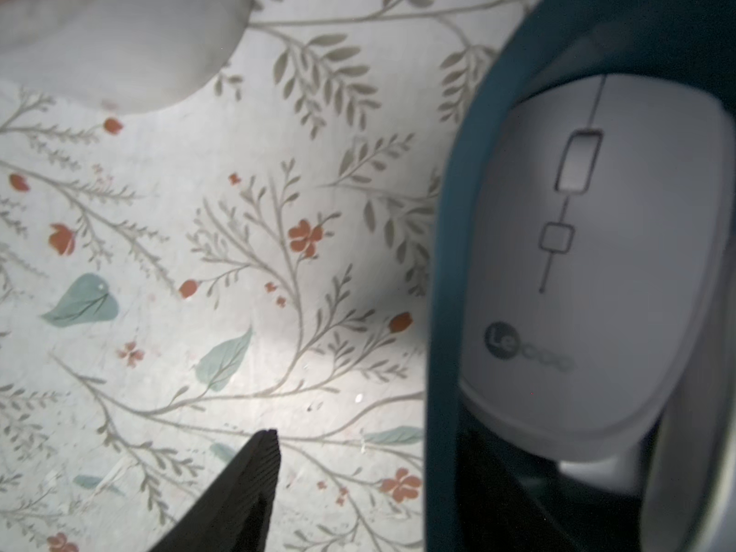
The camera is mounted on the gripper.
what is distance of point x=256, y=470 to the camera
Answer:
3.2 in
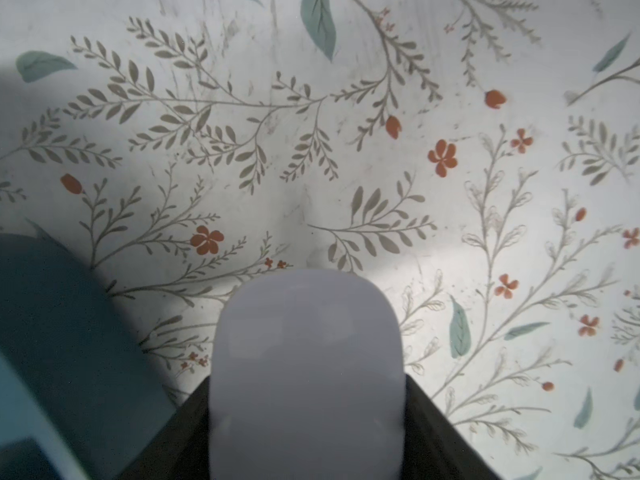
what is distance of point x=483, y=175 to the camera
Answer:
5.8 in
